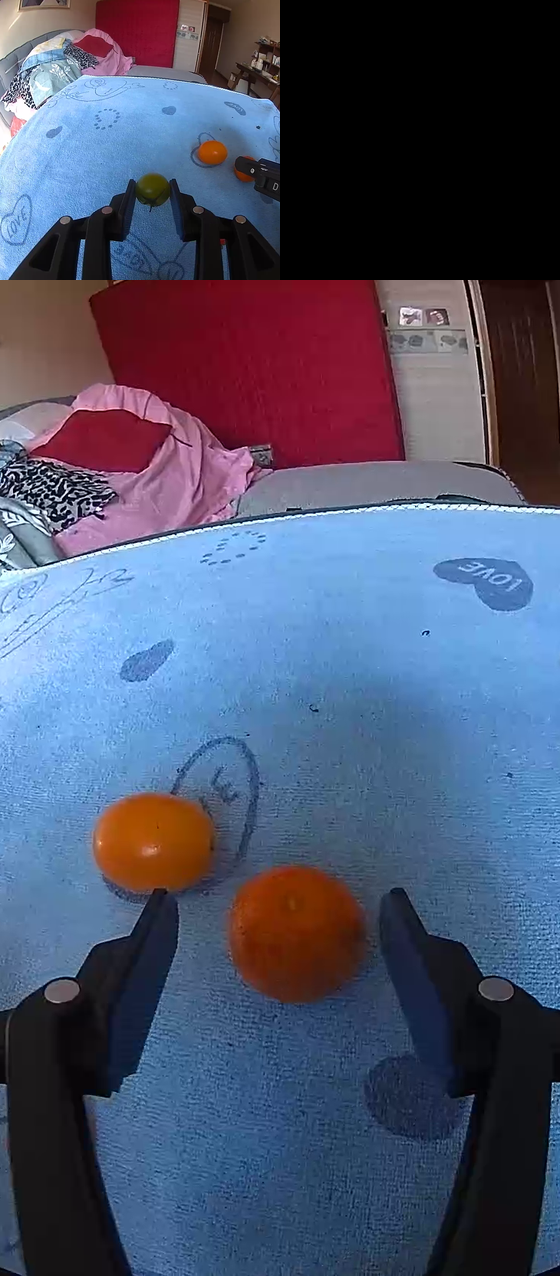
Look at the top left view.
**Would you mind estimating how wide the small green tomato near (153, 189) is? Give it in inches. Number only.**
1.2

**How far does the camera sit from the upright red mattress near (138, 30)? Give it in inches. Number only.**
84.1

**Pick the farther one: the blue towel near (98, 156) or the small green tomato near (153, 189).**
blue towel

